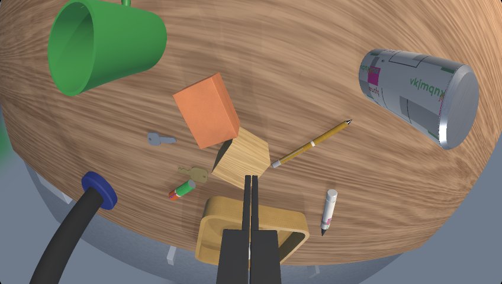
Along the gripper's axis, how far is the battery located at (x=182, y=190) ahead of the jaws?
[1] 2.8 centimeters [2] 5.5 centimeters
2
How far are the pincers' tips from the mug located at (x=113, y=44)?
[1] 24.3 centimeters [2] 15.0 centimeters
2
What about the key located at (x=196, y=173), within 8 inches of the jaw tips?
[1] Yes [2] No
1
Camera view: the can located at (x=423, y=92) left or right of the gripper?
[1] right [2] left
1
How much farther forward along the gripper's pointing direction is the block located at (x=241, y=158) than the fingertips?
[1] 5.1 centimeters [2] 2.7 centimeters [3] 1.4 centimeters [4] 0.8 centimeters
2
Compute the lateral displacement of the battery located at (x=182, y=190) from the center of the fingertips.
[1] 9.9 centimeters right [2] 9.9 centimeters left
2
